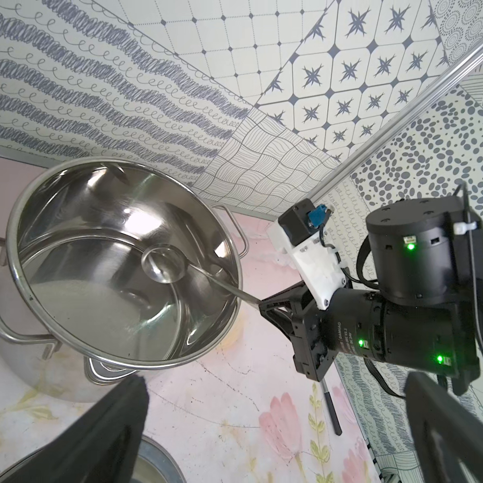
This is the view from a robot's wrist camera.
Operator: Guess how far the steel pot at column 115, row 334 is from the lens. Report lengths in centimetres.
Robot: 40.5
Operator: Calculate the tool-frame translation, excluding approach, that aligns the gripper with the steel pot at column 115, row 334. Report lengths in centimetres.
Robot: 23.9 left; 21.9 down
